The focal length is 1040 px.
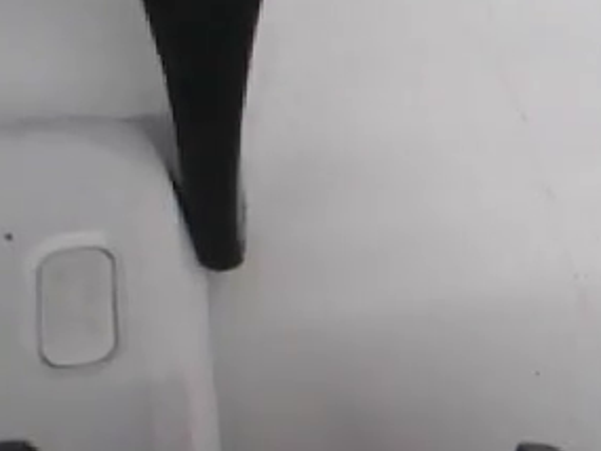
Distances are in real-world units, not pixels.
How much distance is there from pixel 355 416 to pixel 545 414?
3.0 centimetres

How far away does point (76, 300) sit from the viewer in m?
0.149

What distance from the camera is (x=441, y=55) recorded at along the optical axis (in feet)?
0.626

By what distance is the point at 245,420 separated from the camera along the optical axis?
0.167m

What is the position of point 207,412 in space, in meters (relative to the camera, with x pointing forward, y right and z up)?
(0.155, -0.014, -0.028)

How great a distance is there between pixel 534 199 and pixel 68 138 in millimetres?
78

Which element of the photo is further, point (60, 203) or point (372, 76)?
point (372, 76)

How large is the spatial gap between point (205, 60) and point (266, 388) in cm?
5.7

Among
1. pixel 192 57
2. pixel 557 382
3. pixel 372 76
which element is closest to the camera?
pixel 192 57

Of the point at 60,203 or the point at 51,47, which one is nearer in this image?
the point at 60,203

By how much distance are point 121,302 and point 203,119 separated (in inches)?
1.15

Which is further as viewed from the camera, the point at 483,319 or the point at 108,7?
the point at 108,7

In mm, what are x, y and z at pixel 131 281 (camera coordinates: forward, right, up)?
(151, -25, -8)

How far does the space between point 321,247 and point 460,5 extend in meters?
0.054

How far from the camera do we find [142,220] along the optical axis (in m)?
0.154

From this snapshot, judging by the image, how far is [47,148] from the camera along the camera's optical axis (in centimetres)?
15.9

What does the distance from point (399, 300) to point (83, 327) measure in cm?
5.4

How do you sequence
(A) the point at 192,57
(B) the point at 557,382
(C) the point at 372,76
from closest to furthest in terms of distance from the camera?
(A) the point at 192,57, (B) the point at 557,382, (C) the point at 372,76

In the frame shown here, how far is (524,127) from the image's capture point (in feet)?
0.604

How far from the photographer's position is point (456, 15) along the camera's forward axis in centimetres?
19.4

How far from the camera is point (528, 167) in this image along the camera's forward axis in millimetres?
181

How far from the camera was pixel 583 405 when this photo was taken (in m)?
0.164

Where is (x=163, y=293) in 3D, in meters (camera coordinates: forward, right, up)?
(0.150, -0.020, -0.010)
